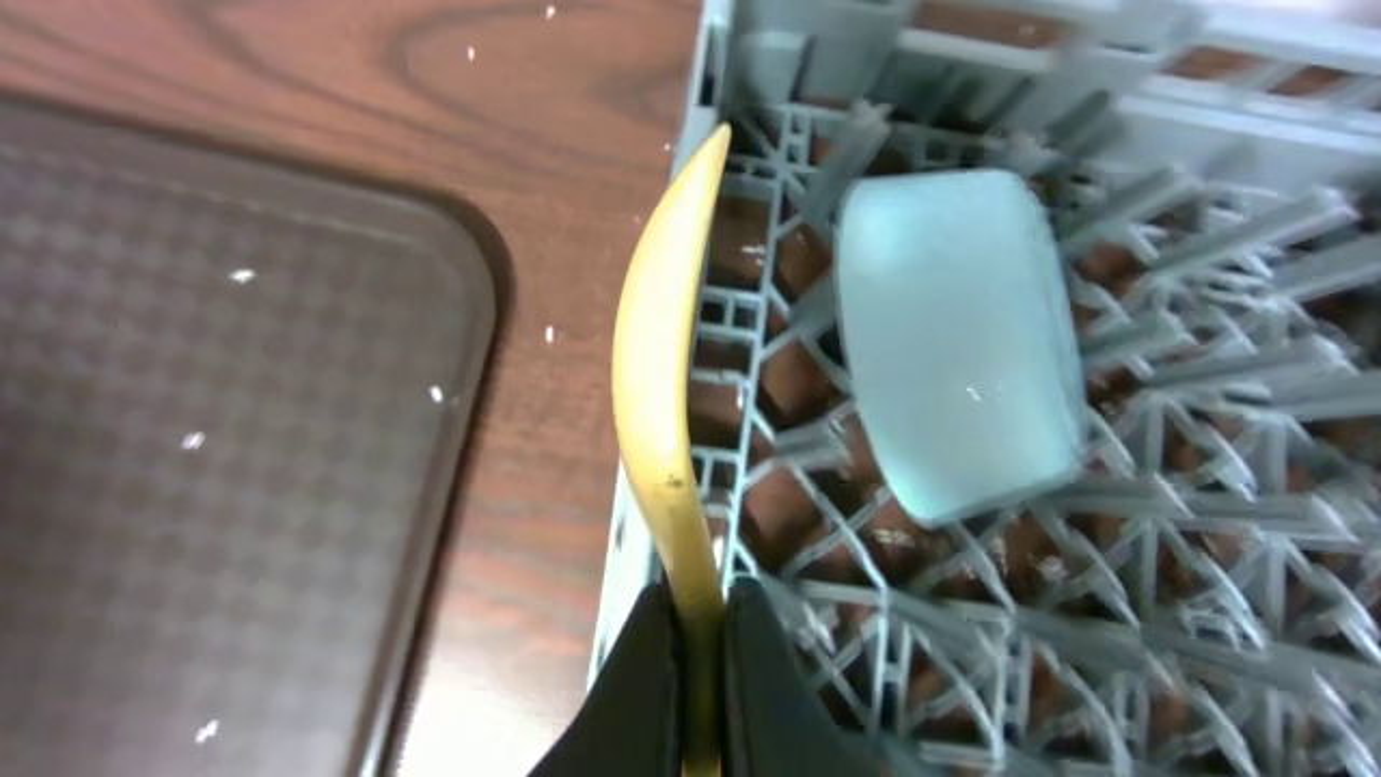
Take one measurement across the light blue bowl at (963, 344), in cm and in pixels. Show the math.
True size ≈ 10.2 cm
Edge pixels: (927, 172), (989, 507)
Apparent size = √((989 - 927)² + (507 - 172)²) = 341 px
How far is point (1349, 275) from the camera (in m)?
0.287
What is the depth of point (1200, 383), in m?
0.281
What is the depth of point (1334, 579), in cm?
28.6
